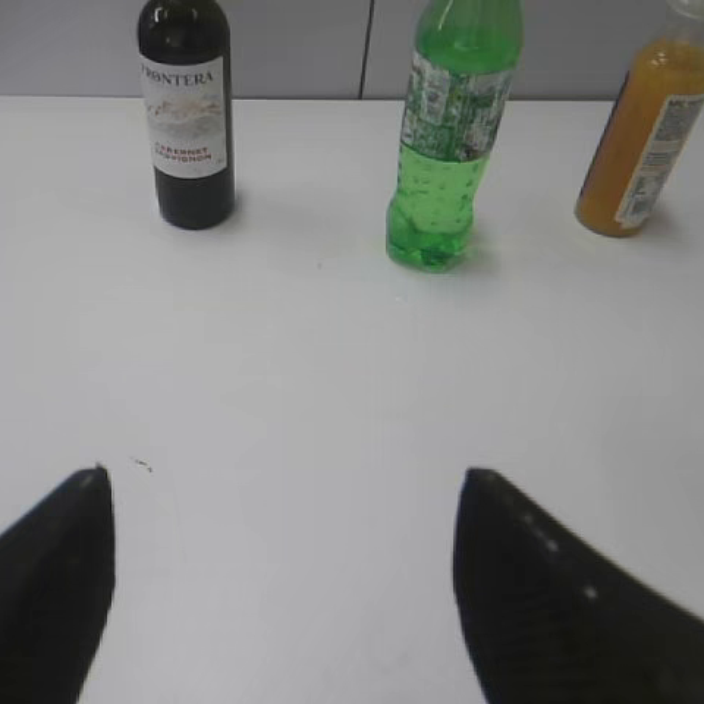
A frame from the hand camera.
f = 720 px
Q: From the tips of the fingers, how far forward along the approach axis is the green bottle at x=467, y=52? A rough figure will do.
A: approximately 33 cm
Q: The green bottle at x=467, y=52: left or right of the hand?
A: right
